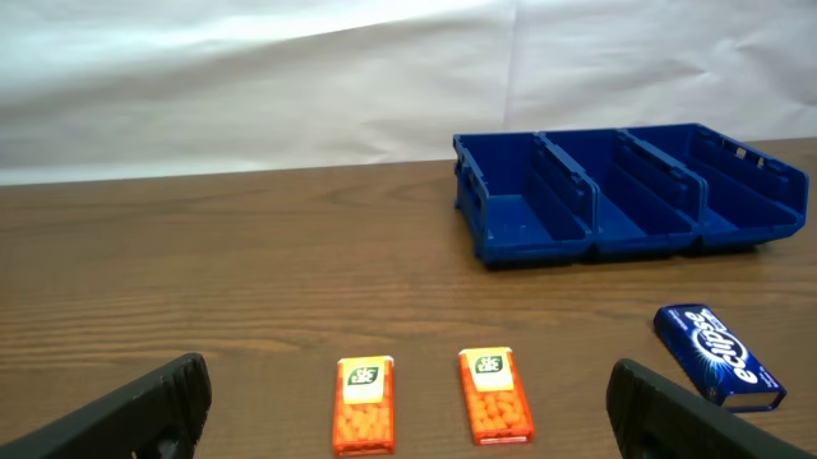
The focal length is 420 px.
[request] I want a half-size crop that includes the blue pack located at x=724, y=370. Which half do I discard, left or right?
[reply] Left
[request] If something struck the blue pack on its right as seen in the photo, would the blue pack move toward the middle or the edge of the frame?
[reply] The middle
